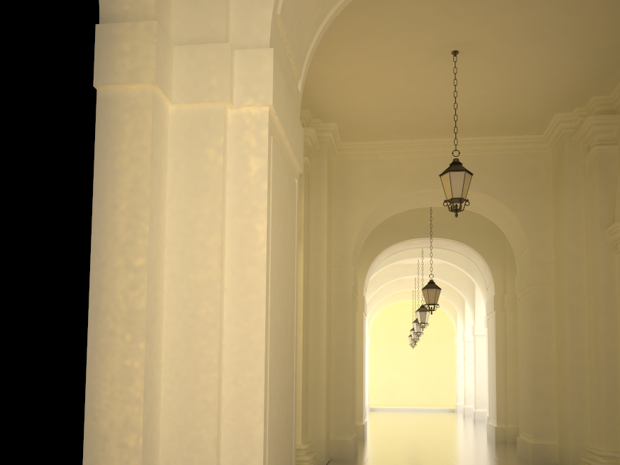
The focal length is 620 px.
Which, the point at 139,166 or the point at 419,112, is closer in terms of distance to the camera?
the point at 139,166

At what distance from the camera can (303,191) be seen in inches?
455

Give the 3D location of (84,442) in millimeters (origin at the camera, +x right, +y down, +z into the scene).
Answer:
(-1454, 1344, 3831)

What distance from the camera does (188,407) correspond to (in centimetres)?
410

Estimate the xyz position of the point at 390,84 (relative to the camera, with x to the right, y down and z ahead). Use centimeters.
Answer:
(136, -245, 1089)

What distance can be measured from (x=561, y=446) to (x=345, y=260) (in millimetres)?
5617

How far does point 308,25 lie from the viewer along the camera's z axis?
5818mm

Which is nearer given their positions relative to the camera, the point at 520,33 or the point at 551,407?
the point at 520,33

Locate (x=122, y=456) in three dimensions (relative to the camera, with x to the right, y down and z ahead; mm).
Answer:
(-1202, 1416, 3779)

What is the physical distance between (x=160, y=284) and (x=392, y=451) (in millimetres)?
10876

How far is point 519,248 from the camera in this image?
13.3 metres

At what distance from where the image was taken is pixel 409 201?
45.3 ft

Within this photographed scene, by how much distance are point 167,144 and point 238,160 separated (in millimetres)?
512

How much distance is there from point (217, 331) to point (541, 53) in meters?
7.76

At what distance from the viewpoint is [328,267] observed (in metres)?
12.3

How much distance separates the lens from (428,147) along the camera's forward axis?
13.2 m

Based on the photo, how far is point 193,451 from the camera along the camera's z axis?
4.02m

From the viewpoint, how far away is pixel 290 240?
5.38 m

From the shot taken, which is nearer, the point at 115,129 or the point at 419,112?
the point at 115,129

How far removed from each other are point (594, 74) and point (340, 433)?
7.88 metres

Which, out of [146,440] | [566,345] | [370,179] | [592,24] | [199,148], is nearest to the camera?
[146,440]

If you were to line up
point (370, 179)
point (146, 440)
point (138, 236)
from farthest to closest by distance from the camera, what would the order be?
point (370, 179)
point (138, 236)
point (146, 440)

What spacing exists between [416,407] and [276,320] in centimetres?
3062
